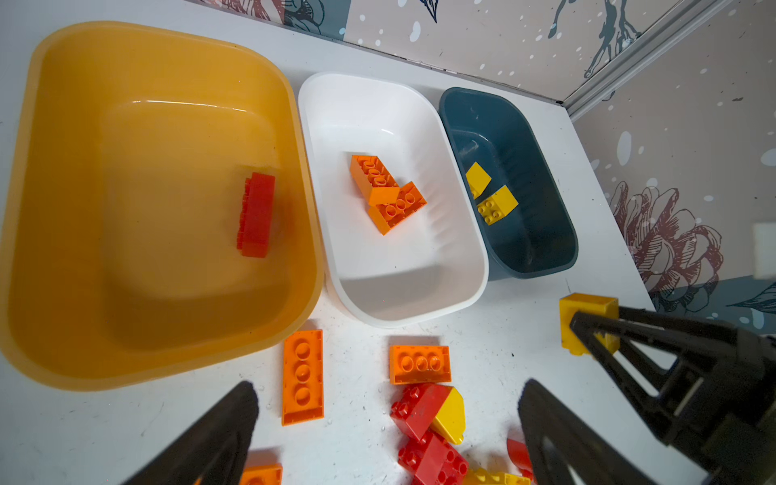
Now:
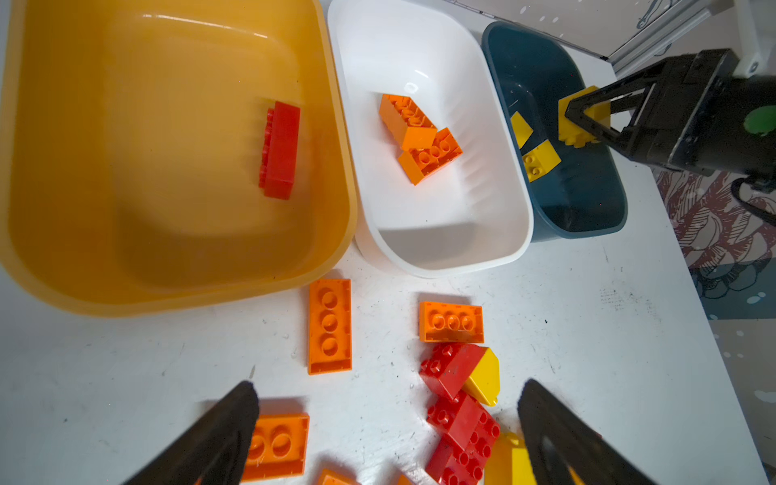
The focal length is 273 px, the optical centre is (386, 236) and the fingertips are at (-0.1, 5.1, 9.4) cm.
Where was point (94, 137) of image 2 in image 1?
[86, 215]
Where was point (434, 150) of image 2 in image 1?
[400, 203]
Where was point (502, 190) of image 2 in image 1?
[462, 236]
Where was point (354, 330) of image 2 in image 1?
[326, 378]
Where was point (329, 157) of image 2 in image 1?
[300, 217]
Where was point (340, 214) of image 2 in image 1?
[310, 269]
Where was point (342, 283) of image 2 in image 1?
[315, 333]
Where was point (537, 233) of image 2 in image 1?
[494, 277]
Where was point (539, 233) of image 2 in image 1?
[497, 274]
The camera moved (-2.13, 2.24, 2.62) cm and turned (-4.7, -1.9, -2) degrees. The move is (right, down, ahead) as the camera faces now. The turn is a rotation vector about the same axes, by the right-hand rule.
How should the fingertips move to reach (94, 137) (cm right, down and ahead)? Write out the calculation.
In image 1: (86, 215)
Lens distortion: small, but non-square pixels can throw off triangulation
Depth by eye ≈ 17.9 cm
Right of the camera ≈ -19.3 cm
Down from the camera ≈ -6.1 cm
Offset = (right, down, depth) − fingertips = (-19.3, -6.1, 17.9) − (-0.1, 5.1, 9.4) = (-19.2, -11.2, 8.5) cm
Is that point where the fingertips would close? no
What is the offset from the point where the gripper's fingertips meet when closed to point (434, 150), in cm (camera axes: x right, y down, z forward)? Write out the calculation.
In image 1: (400, 203)
Lens distortion: small, but non-square pixels can throw off triangulation
Depth by eye ≈ 28.0 cm
Right of the camera ≈ 4.9 cm
Down from the camera ≈ -8.2 cm
Offset = (right, down, depth) − fingertips = (4.9, -8.2, 28.0) − (-0.1, 5.1, 9.4) = (5.0, -13.3, 18.6) cm
Is that point where the fingertips would close? no
